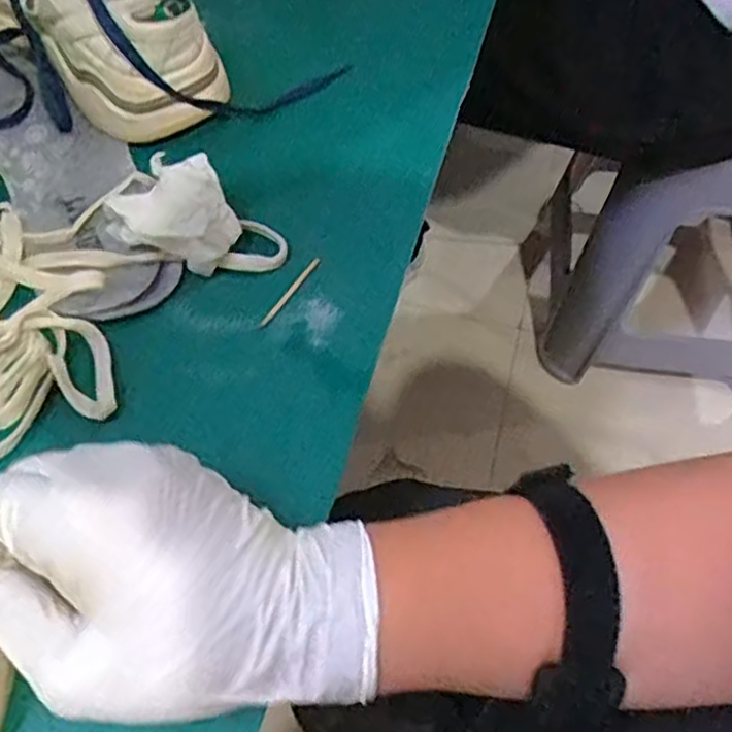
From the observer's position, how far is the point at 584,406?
3.945 ft

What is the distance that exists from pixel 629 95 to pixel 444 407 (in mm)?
556

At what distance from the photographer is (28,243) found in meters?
0.398

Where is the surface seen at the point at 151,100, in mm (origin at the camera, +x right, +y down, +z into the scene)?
(-122, -152, 425)

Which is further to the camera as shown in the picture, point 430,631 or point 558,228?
point 558,228

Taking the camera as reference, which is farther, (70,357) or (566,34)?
(566,34)

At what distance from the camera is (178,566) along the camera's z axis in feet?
0.843

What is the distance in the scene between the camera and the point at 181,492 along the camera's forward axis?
275mm

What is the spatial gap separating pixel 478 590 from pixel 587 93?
689mm

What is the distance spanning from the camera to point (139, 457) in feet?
0.905

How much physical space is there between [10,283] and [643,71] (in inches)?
25.78

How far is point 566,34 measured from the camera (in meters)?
0.769

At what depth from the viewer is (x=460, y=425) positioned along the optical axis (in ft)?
3.880

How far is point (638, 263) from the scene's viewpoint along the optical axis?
1.350m

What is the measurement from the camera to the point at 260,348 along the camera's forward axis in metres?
0.384

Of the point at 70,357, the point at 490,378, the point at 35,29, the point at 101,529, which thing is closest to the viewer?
the point at 101,529

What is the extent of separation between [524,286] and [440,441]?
1.041 ft

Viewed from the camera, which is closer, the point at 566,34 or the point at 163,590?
the point at 163,590

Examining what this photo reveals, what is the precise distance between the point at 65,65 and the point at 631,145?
658 millimetres

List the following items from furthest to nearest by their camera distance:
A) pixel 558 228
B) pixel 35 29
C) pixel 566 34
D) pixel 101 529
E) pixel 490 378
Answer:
pixel 558 228
pixel 490 378
pixel 566 34
pixel 35 29
pixel 101 529

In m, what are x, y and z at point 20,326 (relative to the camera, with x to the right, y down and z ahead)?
(-0.163, -0.019, 0.363)

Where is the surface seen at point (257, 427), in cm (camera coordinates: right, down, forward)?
(-5.1, 2.8, 36.3)

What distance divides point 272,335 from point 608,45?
0.561 m
